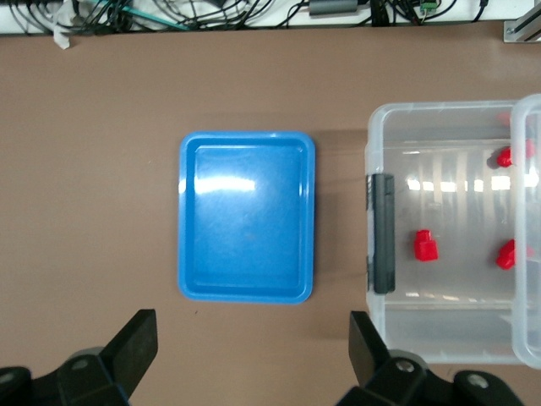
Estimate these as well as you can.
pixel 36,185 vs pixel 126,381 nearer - pixel 126,381
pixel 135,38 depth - 67.2 cm
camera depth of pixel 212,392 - 67.1 cm
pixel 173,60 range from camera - 66.8 cm
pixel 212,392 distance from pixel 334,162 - 53.0 cm
